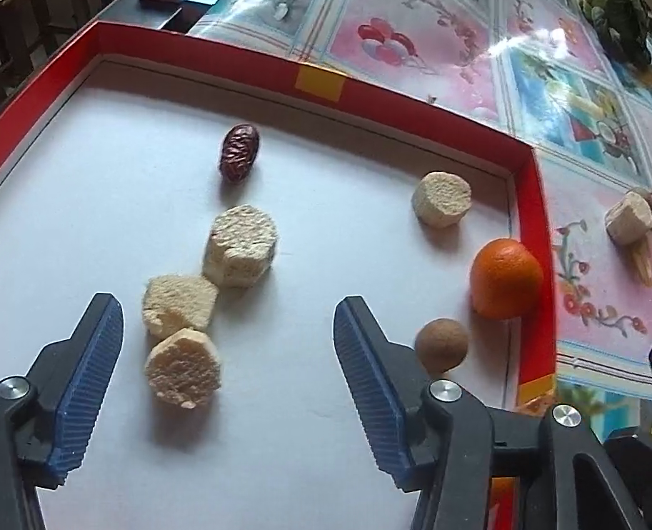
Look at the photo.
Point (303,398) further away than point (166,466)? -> Yes
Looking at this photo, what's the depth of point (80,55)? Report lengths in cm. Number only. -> 19.3
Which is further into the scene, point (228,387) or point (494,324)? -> point (494,324)
